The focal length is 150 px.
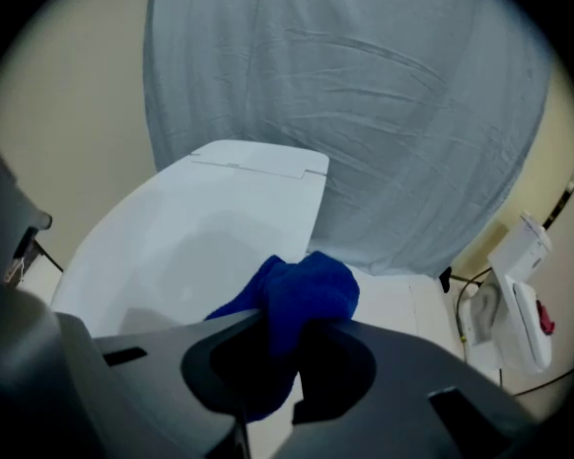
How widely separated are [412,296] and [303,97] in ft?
3.392

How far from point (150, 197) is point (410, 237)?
35.35 inches

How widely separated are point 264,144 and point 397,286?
91.3 centimetres

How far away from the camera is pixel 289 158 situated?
36.7 centimetres

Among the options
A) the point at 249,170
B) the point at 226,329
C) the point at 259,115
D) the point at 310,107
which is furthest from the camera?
the point at 259,115

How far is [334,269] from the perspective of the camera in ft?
0.343

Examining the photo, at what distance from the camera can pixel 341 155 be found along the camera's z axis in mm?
469

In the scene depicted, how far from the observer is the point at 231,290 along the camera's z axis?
13.7cm

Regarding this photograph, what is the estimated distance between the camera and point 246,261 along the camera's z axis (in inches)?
6.39

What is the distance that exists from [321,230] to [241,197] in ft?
1.674

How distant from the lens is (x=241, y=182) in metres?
0.275

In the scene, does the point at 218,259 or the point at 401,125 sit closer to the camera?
the point at 218,259

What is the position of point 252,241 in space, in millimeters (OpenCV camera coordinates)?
(-43, 15, 182)

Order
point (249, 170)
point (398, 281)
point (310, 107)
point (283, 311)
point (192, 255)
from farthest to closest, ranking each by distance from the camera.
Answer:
1. point (398, 281)
2. point (310, 107)
3. point (249, 170)
4. point (192, 255)
5. point (283, 311)

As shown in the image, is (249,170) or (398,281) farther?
(398,281)

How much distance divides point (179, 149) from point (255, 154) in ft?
2.167

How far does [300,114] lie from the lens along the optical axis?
1.399 feet

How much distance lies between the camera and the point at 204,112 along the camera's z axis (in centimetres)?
50.1

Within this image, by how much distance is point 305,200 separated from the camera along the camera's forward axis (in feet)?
0.816

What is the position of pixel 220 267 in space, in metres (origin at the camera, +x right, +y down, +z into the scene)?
(-0.074, 0.042, 0.154)

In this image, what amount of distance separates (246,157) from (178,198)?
20.3 cm

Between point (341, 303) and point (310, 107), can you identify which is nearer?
point (341, 303)

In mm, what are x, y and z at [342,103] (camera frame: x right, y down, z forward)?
(172, -388, 365)
